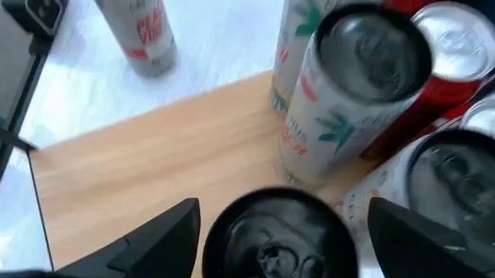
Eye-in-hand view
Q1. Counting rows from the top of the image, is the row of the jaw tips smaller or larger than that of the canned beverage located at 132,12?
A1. The row number is larger for the jaw tips.

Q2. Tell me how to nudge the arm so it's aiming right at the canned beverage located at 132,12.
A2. 0.117 metres to the left and 0.086 metres up should do it.

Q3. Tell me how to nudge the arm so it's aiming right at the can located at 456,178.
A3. 0.070 metres to the right and 0.008 metres up should do it.

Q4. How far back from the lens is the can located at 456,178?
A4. Roughly 0.123 metres from the viewpoint.

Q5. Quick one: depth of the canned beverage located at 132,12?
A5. The canned beverage located at 132,12 sits about 0.267 metres away.

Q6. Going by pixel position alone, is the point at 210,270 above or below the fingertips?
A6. In the frame, the point at 210,270 is below the fingertips.

